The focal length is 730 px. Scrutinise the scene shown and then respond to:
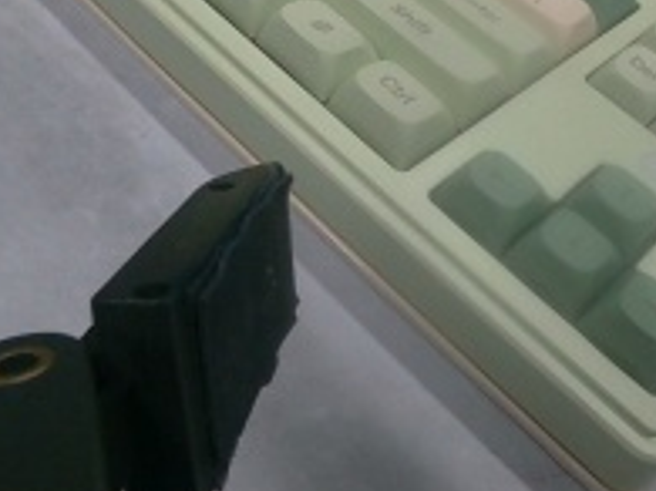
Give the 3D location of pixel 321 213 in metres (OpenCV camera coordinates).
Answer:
(-0.001, -0.007, 0.154)

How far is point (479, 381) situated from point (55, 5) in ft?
0.450

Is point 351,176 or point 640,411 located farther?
point 351,176

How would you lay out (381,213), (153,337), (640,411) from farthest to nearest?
(381,213) → (640,411) → (153,337)

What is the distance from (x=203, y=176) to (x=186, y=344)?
0.325ft

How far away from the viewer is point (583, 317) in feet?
0.426

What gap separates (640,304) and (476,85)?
0.058 m

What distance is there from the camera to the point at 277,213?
9.2 centimetres

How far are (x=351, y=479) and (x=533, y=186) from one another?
2.51 inches

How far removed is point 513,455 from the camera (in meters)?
0.138

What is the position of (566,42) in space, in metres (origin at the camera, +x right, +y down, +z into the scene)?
(0.059, -0.050, 0.169)

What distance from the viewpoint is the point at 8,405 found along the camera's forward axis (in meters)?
0.066

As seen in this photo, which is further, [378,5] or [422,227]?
[378,5]

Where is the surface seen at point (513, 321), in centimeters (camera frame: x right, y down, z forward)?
(3.4, 1.4, 13.2)

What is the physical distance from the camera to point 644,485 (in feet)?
0.415

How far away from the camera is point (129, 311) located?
0.227ft

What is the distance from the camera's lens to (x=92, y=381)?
69 mm

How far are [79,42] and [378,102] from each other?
0.081 meters

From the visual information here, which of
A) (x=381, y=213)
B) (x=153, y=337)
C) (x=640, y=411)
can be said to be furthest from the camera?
(x=381, y=213)

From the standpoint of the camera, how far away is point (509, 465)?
137mm

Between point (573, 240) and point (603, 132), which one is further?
point (603, 132)

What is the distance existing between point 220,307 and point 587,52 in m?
0.133

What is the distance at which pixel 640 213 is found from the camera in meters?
0.138
